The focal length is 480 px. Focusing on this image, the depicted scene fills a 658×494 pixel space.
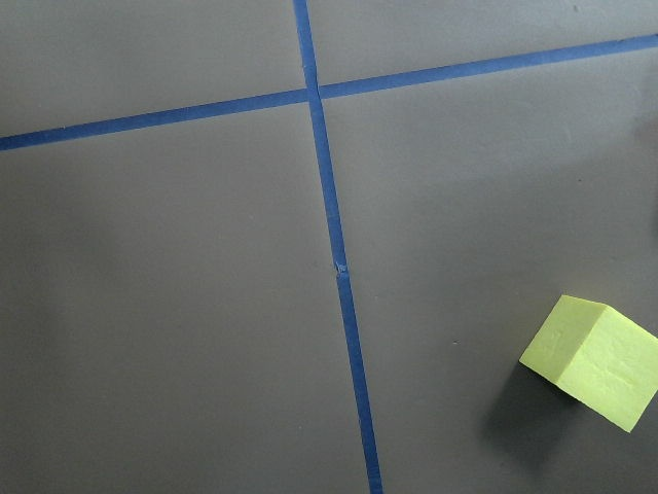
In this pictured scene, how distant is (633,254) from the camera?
36.3 centimetres

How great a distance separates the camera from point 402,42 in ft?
1.167

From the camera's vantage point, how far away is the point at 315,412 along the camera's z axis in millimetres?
364

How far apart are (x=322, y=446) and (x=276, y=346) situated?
8.4cm

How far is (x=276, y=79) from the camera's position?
1.166 feet

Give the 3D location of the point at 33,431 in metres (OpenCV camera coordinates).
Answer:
(-0.225, 0.138, 0.362)

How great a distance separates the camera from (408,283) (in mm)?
362

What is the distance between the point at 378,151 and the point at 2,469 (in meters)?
0.375

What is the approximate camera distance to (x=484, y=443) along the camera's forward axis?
0.367 metres

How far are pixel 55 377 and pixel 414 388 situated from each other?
0.273m

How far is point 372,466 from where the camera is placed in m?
0.366

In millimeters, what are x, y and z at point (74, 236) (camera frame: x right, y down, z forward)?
(-191, -10, 357)

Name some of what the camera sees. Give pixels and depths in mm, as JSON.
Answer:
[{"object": "yellow-green block", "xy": [594, 359], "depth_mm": 306}]

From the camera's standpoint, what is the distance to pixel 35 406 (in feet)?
1.184

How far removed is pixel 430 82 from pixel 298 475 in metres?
0.314
